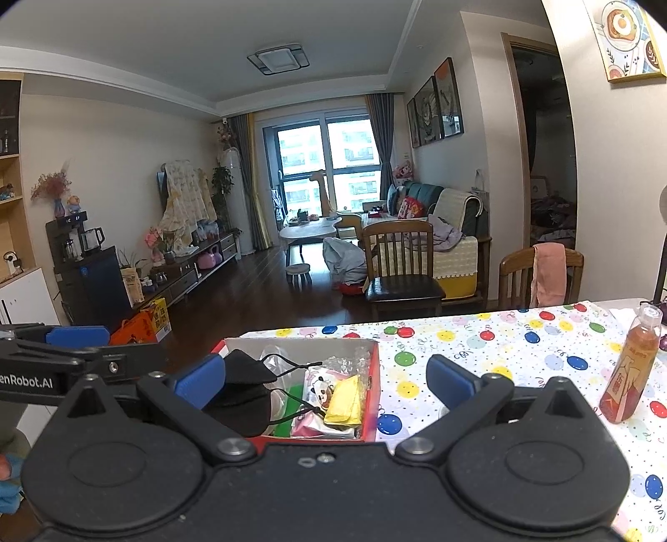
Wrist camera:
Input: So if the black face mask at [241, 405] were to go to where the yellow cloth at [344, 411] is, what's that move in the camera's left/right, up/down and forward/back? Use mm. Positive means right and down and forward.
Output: 123, 1, -7
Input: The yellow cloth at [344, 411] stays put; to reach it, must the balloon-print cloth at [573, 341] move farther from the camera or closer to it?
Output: closer
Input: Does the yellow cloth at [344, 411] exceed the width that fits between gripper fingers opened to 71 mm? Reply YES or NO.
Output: NO
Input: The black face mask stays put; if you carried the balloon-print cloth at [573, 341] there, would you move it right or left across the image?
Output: left
